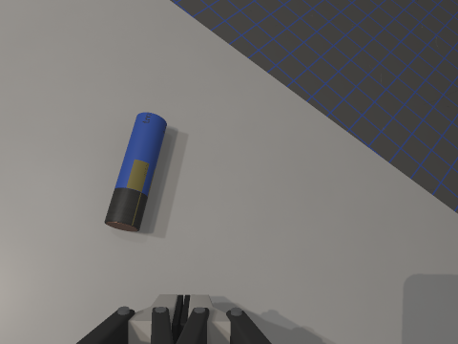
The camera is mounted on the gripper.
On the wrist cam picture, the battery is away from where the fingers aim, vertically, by 2.7 inches up.
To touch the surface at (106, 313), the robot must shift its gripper 1.5 inches to the left, 0.0 inches up and 0.2 inches forward.
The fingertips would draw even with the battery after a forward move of 0.7 inches.
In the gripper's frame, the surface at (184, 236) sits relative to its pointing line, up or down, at 1.3 inches up.
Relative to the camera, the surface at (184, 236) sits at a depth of 7.3 inches.
